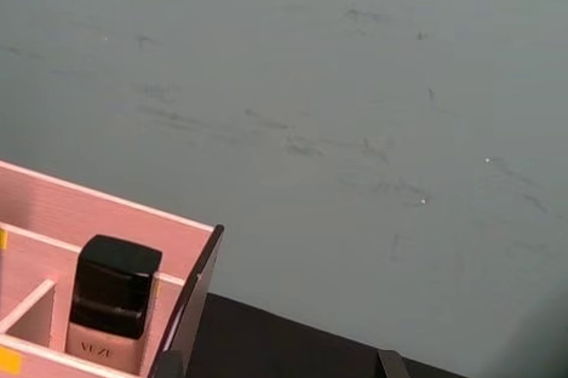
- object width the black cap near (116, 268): 3.7 centimetres
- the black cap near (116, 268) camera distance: 22.7 centimetres
